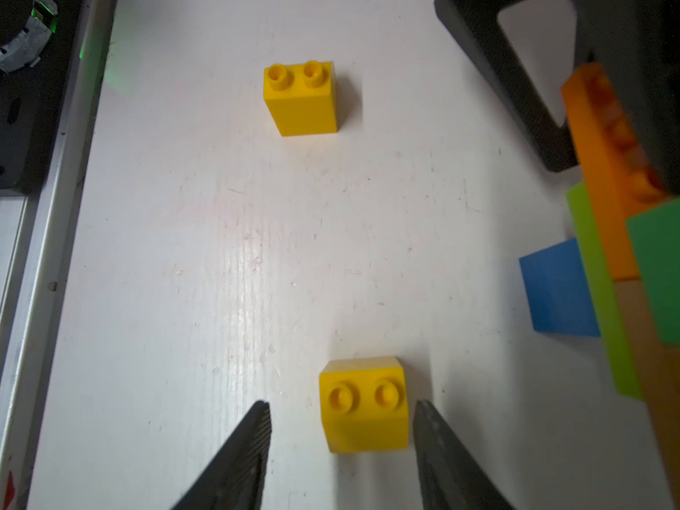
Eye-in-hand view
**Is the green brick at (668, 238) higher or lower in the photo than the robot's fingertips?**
Higher

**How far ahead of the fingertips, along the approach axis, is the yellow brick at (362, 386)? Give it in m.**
0.010 meters

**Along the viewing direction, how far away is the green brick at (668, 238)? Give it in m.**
0.070 meters

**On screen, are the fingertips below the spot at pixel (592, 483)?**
No

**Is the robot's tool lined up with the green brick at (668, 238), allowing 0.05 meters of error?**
No

